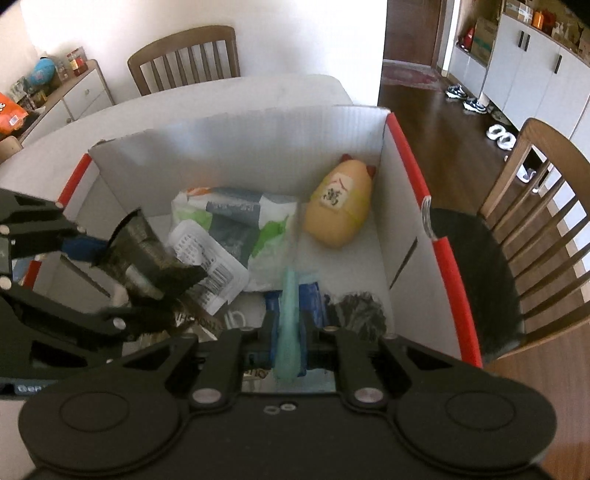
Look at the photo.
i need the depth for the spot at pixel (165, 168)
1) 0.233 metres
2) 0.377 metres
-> 1)
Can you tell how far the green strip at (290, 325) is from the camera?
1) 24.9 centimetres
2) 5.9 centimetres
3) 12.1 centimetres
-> 3)
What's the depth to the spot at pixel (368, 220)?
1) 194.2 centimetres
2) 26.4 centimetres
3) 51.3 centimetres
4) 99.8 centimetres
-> 2)
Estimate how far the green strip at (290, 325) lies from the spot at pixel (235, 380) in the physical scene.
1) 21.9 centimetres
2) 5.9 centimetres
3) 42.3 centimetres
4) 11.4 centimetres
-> 2)
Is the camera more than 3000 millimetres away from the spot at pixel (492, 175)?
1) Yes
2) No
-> 2)
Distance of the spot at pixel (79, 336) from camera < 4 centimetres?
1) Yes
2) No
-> 2)
